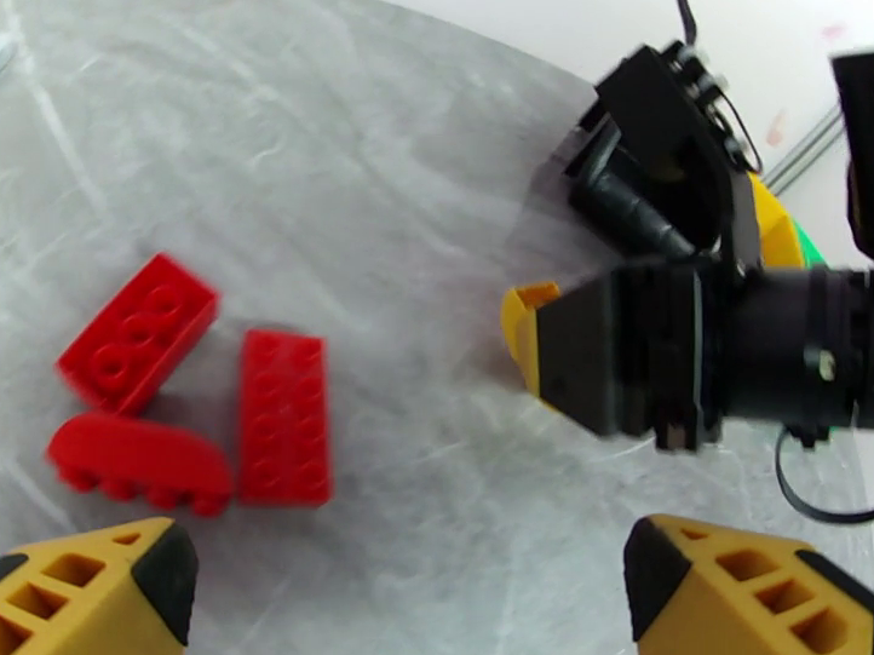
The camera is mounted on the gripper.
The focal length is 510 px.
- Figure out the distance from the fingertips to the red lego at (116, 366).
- 127 mm
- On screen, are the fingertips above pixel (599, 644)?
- yes
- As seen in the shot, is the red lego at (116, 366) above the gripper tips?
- yes
